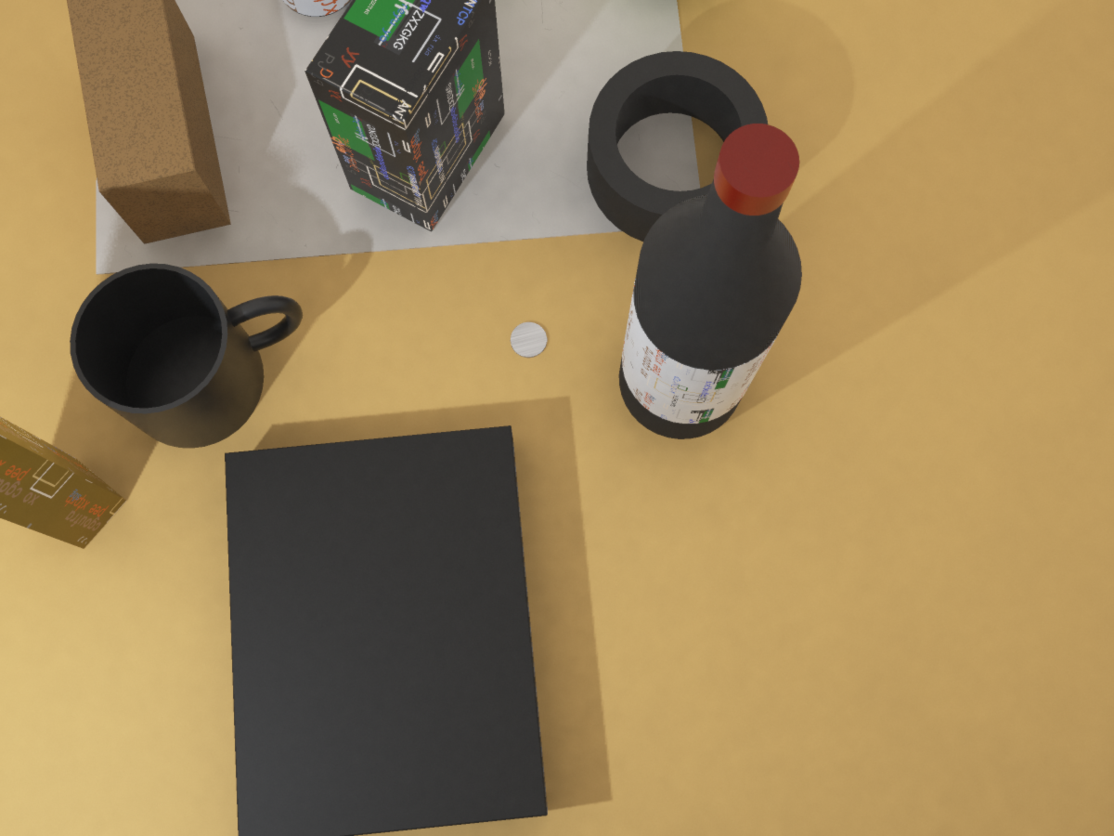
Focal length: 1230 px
Input: Which is the more distant of pixel column 261, row 819 and the bottle @ column 713, row 290?
Output: pixel column 261, row 819
Input: Does the mug @ column 173, row 350 appear closer to the camera than the box @ column 410, row 98 in this picture?
Output: no
Input: Find the depth of pixel column 882, row 778. In centimeters, please. A rough figure will do. Leave out the unit.
Output: 70
